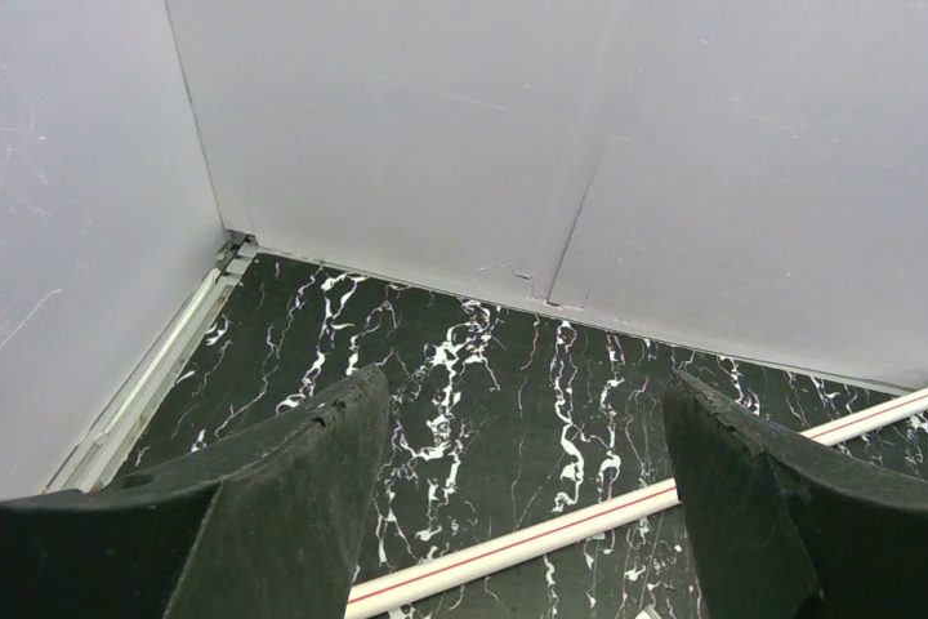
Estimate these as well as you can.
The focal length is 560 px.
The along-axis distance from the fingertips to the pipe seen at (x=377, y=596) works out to 2.3 cm.
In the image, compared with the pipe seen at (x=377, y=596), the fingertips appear higher.
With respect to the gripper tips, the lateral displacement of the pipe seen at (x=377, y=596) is 11.7 cm left.
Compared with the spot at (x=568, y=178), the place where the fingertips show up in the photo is lower.
